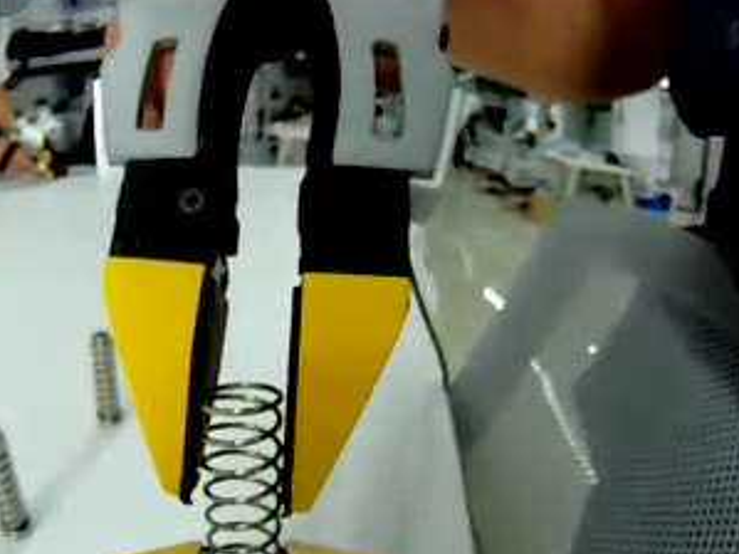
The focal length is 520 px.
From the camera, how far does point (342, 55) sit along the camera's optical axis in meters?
0.107

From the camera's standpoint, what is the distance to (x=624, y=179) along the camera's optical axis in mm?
4870

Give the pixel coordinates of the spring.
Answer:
(245, 483)

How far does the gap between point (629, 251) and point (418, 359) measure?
0.643 feet

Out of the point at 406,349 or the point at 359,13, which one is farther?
the point at 406,349

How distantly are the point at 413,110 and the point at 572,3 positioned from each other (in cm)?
22.3

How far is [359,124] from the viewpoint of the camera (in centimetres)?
10.3

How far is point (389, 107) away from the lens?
0.361 feet

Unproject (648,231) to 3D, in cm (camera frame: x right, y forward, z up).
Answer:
(15.8, 26.2, 2.6)

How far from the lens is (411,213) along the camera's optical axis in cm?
10.9

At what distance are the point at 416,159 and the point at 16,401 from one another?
309mm

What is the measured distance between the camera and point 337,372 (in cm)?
9.3

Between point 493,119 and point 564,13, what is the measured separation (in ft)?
18.098

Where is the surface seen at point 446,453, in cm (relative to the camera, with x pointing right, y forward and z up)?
(4.9, 30.0, -10.3)

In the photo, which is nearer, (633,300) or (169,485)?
(169,485)

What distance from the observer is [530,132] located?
528.5 cm

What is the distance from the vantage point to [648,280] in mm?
259

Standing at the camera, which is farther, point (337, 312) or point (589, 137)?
point (589, 137)
